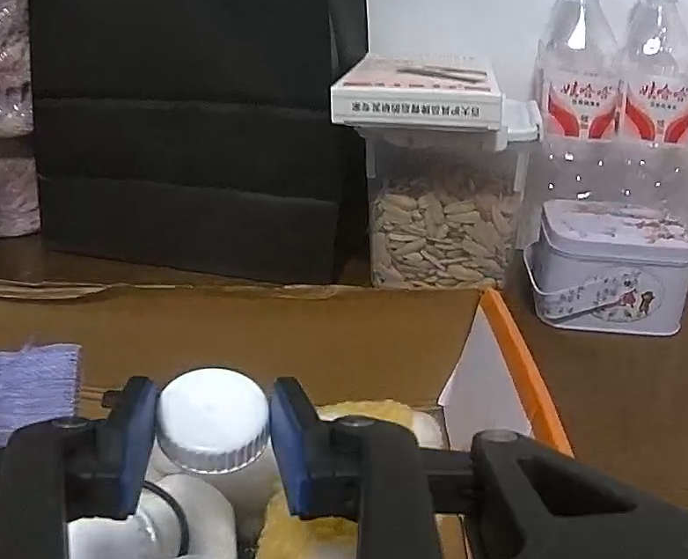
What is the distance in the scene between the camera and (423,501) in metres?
0.08

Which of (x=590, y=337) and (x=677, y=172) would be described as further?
(x=677, y=172)

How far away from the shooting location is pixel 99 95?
453mm

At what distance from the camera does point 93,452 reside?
0.304 feet

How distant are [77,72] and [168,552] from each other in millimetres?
387

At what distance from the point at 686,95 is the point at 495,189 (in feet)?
0.56

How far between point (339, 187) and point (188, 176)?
0.11 meters

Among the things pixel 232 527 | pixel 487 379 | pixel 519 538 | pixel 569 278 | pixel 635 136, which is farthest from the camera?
pixel 635 136

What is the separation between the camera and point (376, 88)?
355mm

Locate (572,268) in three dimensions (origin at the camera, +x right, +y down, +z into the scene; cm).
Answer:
(14.5, -0.5, 39.7)

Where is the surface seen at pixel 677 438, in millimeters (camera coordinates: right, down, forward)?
(179, 84, 308)

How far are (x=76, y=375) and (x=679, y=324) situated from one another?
371mm

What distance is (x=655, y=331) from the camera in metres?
0.40

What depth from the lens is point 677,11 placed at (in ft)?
1.34

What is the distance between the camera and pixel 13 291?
0.30m

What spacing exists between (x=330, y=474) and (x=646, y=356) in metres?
0.34

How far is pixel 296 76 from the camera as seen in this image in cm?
40.6

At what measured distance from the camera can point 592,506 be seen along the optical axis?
8.0 centimetres

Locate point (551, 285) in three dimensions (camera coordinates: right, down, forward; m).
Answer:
(0.133, 0.005, 0.407)

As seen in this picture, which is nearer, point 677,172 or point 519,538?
point 519,538

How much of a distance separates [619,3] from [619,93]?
7.5 centimetres

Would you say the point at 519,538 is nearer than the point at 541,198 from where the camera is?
Yes

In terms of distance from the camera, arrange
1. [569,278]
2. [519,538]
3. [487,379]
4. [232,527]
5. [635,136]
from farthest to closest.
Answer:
1. [635,136]
2. [569,278]
3. [487,379]
4. [232,527]
5. [519,538]
